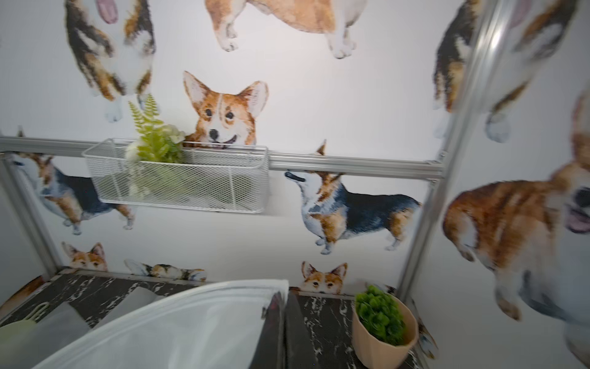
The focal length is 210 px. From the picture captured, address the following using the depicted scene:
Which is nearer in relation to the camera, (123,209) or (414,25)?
(414,25)

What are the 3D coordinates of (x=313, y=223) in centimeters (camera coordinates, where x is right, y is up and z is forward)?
(7.8, -9.8, 60.1)

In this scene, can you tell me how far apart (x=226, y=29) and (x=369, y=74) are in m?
0.323

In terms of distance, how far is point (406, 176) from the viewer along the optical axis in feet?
1.708

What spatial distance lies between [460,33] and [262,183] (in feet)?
1.636

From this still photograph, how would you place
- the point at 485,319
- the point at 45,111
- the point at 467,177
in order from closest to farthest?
1. the point at 485,319
2. the point at 467,177
3. the point at 45,111

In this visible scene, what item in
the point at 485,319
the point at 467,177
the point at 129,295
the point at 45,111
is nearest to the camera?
the point at 485,319

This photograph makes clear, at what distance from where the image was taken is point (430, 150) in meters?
0.501

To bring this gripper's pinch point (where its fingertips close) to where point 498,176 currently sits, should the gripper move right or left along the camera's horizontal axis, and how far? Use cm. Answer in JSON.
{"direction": "right", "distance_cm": 39.4}

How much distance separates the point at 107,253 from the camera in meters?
0.696

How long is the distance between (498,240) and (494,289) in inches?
3.38

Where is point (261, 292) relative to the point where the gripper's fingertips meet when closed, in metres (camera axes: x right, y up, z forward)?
(-0.013, 0.003, 0.004)

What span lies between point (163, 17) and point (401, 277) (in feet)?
2.938

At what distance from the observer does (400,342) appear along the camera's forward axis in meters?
0.448

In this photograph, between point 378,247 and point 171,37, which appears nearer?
point 171,37

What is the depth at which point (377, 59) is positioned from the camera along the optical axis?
44.5 cm

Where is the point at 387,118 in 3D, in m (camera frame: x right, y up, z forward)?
(0.237, 0.150, 0.485)

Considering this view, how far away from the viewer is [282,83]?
18.70 inches

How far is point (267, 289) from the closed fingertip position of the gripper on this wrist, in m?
0.011

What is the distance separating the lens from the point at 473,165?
0.437 meters

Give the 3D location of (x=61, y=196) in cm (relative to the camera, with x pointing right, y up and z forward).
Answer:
(-68.1, -2.5, 62.5)

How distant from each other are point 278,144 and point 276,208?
17.1 centimetres

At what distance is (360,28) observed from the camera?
0.428 m

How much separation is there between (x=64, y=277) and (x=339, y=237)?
91.5cm

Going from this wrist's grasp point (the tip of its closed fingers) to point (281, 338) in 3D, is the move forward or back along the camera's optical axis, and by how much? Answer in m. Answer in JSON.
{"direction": "back", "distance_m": 0.027}

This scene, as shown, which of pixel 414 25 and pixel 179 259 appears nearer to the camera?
pixel 414 25

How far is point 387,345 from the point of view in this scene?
16.94 inches
